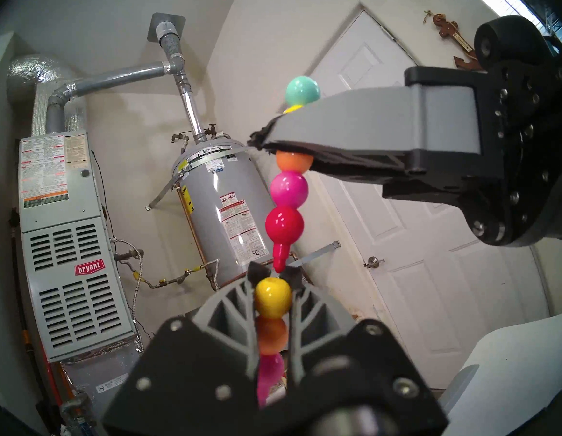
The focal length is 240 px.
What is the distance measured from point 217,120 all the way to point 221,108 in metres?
0.129

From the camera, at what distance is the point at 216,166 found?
153.9 centimetres

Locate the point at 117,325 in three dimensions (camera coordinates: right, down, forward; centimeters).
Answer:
(-62.0, 41.1, 79.4)

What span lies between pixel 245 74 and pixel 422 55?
1.417m

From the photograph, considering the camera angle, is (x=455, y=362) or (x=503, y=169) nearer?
(x=503, y=169)

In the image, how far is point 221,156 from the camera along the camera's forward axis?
1.574 metres

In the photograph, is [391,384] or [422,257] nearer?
[391,384]

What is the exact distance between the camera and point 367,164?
99mm

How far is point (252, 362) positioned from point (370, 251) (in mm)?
1402

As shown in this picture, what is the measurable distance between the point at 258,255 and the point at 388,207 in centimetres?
77.9

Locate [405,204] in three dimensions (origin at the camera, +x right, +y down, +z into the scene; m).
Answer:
(0.625, -0.068, 1.152)

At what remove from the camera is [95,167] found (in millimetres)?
1079

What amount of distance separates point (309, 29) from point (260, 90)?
581 millimetres

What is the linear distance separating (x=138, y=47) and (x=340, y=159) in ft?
8.353

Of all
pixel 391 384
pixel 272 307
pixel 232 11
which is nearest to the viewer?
pixel 391 384

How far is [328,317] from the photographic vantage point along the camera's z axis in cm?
8.8

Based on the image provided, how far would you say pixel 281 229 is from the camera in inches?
4.01

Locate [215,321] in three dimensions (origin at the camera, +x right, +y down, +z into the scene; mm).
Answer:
(-25, 40, 88)

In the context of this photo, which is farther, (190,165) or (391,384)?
(190,165)

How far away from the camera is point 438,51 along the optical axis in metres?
0.816

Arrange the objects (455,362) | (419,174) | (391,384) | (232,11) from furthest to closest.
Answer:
(232,11)
(455,362)
(419,174)
(391,384)

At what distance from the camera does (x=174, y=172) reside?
165.9 centimetres

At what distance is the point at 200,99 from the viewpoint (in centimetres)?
252.1
